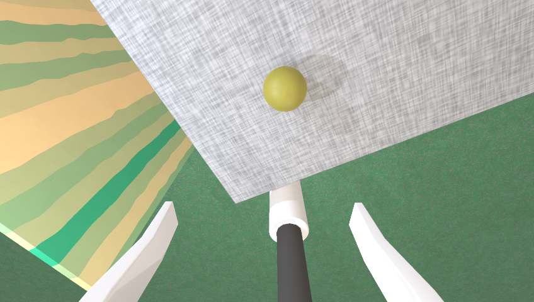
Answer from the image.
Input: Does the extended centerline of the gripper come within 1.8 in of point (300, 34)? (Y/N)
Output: N.
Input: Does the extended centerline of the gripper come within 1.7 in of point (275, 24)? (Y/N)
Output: N.
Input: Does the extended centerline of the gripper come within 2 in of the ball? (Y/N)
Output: Y.
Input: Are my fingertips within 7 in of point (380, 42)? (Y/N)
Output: N.
